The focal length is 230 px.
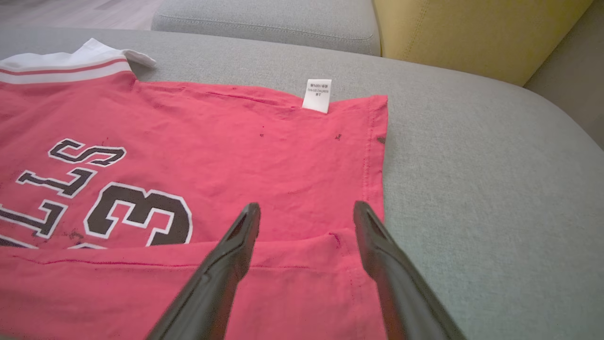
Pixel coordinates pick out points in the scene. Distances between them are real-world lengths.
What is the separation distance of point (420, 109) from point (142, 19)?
1897 mm

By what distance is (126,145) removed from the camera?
0.668 ft

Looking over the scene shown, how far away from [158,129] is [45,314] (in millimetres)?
154

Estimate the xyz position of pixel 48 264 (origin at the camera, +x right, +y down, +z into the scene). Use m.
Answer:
(-0.163, 0.061, 0.142)

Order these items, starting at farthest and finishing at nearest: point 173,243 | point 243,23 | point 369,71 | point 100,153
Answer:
point 243,23
point 369,71
point 100,153
point 173,243

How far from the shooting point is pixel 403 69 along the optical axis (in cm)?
36.4

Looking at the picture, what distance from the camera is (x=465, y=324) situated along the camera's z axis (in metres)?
0.152

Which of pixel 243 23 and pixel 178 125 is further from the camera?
pixel 243 23

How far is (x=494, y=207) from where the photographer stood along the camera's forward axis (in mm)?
206

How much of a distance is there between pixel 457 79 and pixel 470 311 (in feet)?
1.118

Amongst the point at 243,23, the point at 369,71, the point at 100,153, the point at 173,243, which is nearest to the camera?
the point at 173,243

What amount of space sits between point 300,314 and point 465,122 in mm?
284

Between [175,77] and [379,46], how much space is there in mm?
495

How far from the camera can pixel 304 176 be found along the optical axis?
0.651 ft

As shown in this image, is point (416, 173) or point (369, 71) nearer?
point (416, 173)

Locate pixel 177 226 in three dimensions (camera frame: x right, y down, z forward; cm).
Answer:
(-8.9, 4.1, 16.8)

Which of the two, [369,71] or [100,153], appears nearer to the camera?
[100,153]

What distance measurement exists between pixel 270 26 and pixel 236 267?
0.606 metres

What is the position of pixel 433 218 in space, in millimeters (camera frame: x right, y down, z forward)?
(110, 41, 195)

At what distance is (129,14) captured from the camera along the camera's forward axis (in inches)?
60.08

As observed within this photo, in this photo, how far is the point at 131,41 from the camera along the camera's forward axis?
352 millimetres

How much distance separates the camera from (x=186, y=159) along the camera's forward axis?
199 millimetres

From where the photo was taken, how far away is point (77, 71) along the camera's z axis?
238mm
